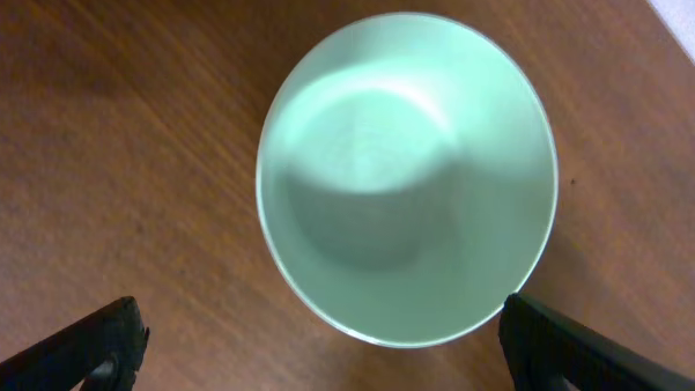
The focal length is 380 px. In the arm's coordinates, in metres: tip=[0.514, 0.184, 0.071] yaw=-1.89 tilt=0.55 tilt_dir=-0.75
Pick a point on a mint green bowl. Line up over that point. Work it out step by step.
Mint green bowl: pixel (408, 169)
Where the gripper would land: (299, 286)
Gap right in the image ≈ 0.063 m
Gap up in the image ≈ 0.045 m
Image right, in the arm's axes = (cos(yaw), sin(yaw)) = (cos(-1.89), sin(-1.89)) = (-0.314, -0.949)
Image up, in the arm's axes = (-sin(yaw), cos(yaw)) = (0.949, -0.314)
Move = gap right × image right + gap up × image up = 0.063 × (-0.314, -0.949) + 0.045 × (0.949, -0.314) = (0.023, -0.074) m
New position = tip + move = (0.514, 0.184) + (0.023, -0.074) = (0.537, 0.110) m
Distance to move = √(0.023² + (-0.074)²) = 0.077 m
Already lined up (within 0.02 m)? 0.077 ≥ 0.02, so no
